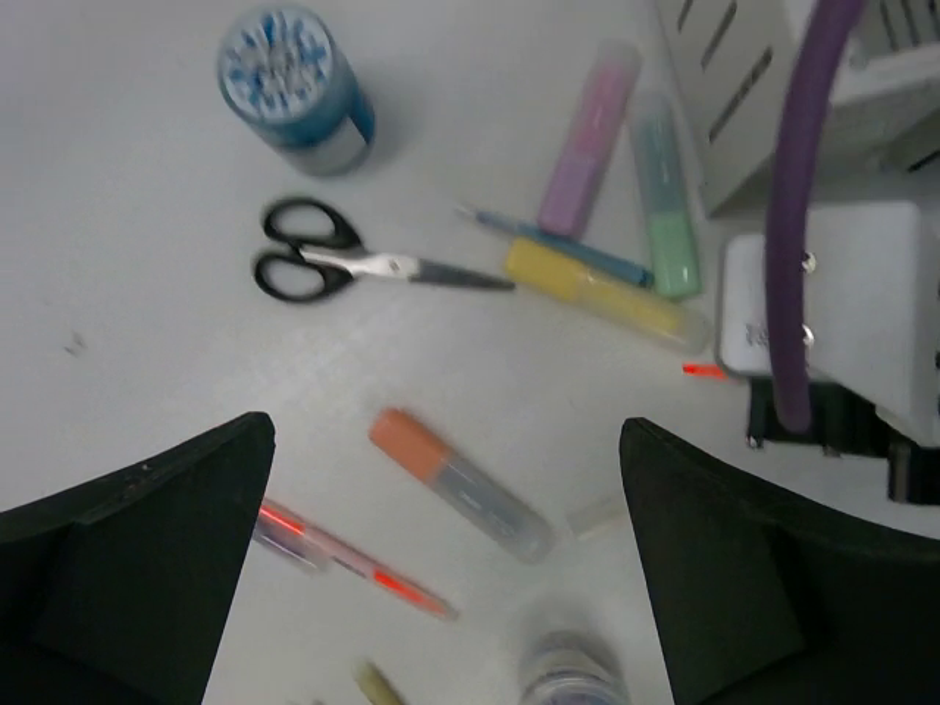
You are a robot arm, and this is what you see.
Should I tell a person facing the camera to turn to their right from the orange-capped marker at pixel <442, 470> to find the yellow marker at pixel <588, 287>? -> No
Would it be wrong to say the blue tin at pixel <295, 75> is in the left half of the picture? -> No
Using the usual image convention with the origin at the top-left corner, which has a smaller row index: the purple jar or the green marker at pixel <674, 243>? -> The green marker
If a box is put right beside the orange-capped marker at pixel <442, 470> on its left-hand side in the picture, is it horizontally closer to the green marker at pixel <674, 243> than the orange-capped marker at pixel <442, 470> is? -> No
